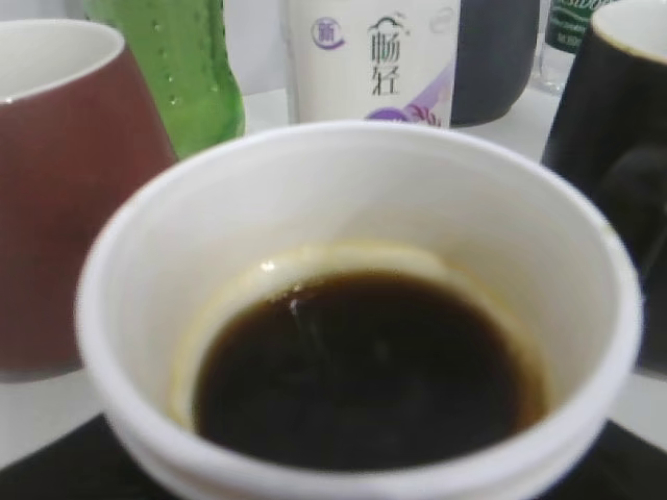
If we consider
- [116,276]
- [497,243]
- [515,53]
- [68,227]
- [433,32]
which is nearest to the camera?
[116,276]

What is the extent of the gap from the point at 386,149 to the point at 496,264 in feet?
0.099

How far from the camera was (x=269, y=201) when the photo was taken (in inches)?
3.93

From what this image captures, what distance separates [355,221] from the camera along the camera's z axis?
10.8 centimetres

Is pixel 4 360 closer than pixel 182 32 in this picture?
Yes

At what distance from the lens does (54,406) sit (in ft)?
0.479

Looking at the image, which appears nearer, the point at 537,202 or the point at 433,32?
the point at 537,202

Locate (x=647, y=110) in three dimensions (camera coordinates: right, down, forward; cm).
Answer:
(7.4, -2.9, 12.2)

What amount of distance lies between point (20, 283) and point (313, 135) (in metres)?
0.088

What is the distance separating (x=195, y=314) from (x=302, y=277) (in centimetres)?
2.5

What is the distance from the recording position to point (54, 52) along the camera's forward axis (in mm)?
165

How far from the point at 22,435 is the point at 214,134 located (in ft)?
0.468

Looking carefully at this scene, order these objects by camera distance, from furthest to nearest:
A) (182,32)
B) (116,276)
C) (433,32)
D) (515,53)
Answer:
(515,53) → (182,32) → (433,32) → (116,276)

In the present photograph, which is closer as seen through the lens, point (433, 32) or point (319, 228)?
point (319, 228)

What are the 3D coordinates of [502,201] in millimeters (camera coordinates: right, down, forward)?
(30, -5, 91)

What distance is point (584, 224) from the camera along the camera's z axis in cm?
7.6

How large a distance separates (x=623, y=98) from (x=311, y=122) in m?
0.091

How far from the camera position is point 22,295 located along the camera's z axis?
0.435ft

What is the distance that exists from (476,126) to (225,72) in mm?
141

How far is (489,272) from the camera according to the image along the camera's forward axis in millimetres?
99

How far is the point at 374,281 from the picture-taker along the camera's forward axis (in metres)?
0.110

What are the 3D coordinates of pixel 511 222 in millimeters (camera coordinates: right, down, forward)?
(31, -2, 91)

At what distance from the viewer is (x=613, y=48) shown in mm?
130
